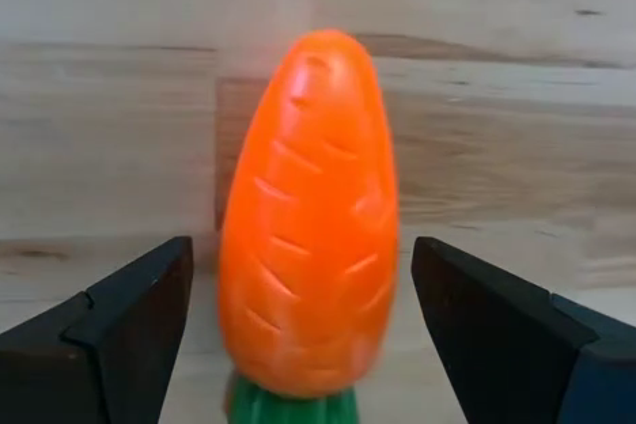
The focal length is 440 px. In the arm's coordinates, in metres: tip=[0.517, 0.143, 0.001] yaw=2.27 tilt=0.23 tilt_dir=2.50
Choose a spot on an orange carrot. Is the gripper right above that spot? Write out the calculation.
Orange carrot: pixel (307, 212)
Where the gripper would land: (313, 260)
Gap right in the image ≈ -0.008 m
Gap up in the image ≈ 0.023 m
Image right, in the arm's axes = (cos(yaw), sin(yaw)) = (cos(2.27), sin(2.27)) = (-0.644, 0.765)
Image up, in the arm's axes = (-sin(yaw), cos(yaw)) = (-0.765, -0.644)
Move = gap right × image right + gap up × image up = -0.008 × (-0.644, 0.765) + 0.023 × (-0.765, -0.644) = (-0.012, -0.021) m
Target = tip + move = (0.517, 0.143) + (-0.012, -0.021) = (0.505, 0.122) m
Length of the move = √((-0.012)² + (-0.021)²) = 0.024 m
Lined up (within 0.02 m)? 0.024 ≥ 0.02, so no
